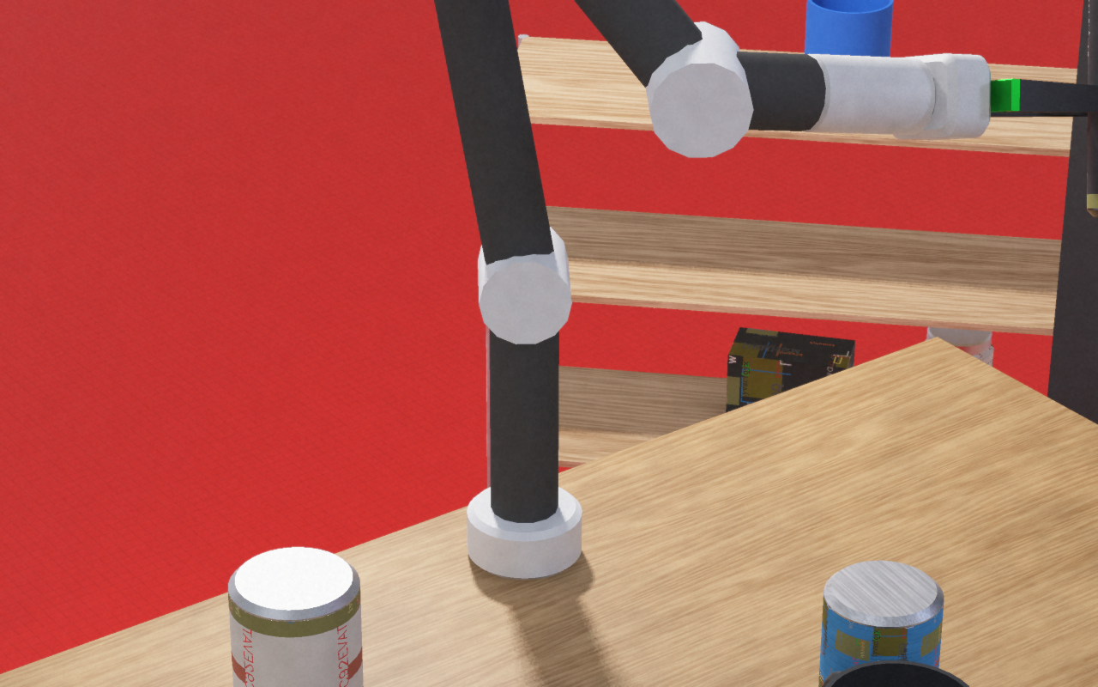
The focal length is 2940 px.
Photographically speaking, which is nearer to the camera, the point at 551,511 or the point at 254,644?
the point at 254,644

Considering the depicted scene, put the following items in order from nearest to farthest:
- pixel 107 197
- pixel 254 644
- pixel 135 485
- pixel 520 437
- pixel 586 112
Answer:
pixel 254 644 → pixel 520 437 → pixel 586 112 → pixel 135 485 → pixel 107 197

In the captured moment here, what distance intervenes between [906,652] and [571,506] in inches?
12.92

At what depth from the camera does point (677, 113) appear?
5.177 ft

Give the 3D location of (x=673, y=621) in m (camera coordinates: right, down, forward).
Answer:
(0.077, 0.171, 1.812)

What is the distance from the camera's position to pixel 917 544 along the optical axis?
6.214ft

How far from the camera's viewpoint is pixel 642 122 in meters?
2.868

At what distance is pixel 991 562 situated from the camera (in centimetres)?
187.4

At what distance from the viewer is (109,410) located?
3962 mm

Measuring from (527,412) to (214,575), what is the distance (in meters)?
1.839

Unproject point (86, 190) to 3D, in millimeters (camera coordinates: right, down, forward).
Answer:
(-723, -239, 4597)

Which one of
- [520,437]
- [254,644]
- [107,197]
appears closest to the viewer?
[254,644]

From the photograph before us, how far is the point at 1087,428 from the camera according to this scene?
6.660ft

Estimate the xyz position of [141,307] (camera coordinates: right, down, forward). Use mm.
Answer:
(-587, -51, 4236)

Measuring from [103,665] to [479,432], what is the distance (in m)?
2.154

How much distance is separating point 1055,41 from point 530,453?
3.513 metres

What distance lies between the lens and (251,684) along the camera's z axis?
1647 mm

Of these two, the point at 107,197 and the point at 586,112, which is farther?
the point at 107,197

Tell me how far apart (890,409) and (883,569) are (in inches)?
16.94

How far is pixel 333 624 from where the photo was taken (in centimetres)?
162.8

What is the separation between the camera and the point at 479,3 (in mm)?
1688

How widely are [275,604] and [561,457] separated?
1.446 metres

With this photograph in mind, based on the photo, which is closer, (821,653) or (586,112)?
(821,653)
